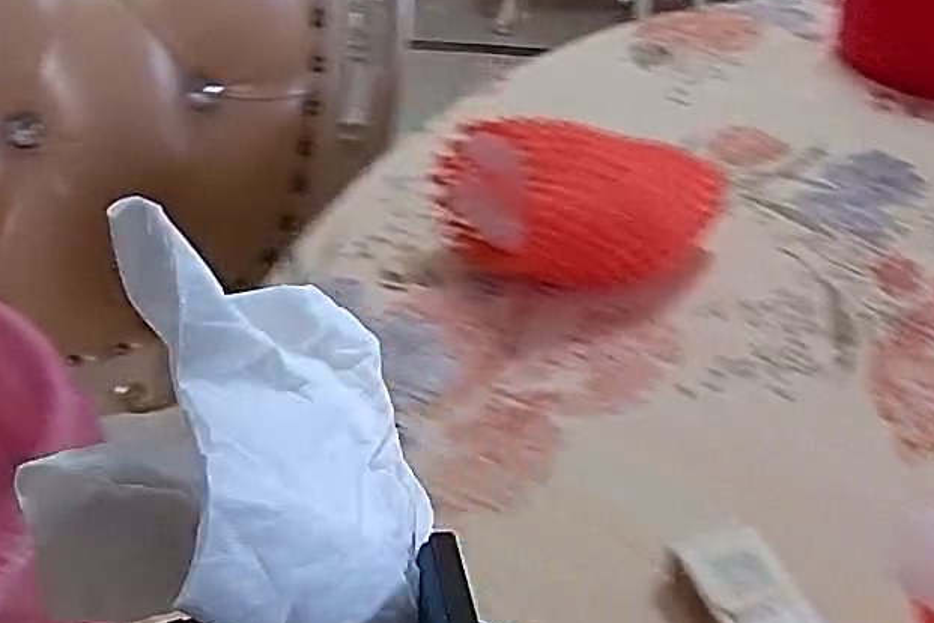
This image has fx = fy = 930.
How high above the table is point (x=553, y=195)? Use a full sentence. Relative to the table, the height of point (x=553, y=195) is 6 cm.
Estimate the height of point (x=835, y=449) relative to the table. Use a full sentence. Point (x=835, y=449) is 0 cm above the table.
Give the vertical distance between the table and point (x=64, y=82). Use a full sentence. Relative to the table, the height of point (x=64, y=82) is 4 cm.
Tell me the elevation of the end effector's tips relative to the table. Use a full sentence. The fingertips are 13 cm off the table.
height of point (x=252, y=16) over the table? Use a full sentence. Point (x=252, y=16) is 5 cm above the table.
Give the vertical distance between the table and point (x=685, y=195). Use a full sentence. Measured up from the table, point (x=685, y=195) is at 4 cm.
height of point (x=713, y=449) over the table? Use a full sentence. Point (x=713, y=449) is 0 cm above the table.
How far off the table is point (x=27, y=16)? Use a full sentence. Point (x=27, y=16) is 9 cm above the table.
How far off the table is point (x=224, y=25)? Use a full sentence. Relative to the table, the height of point (x=224, y=25) is 5 cm.
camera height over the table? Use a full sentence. The camera is 24 cm above the table.
